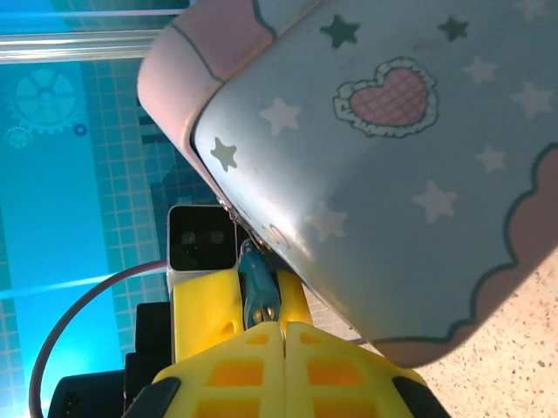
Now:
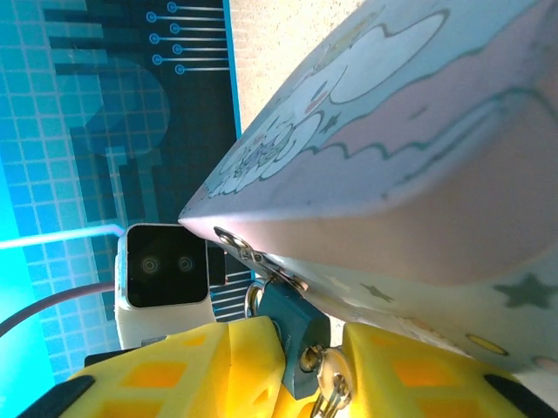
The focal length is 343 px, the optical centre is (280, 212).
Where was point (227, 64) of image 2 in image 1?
hidden
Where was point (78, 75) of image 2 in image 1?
[157, 142]
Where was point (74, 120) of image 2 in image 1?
[153, 177]
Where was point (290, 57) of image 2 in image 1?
hidden
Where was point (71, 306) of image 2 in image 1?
hidden
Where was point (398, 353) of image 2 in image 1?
on the gripper
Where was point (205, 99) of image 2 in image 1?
hidden
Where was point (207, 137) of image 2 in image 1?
hidden
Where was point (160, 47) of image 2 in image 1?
hidden
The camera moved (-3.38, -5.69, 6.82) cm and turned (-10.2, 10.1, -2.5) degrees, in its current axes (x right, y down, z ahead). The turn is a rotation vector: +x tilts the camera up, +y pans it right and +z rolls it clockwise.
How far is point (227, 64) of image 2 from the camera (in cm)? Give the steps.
Match in image 1: hidden, so can't triangulate
Depth by eye ≈ 68.1 cm
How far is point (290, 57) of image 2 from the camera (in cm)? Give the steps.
Match in image 1: hidden, so can't triangulate
Depth by eye ≈ 38.3 cm
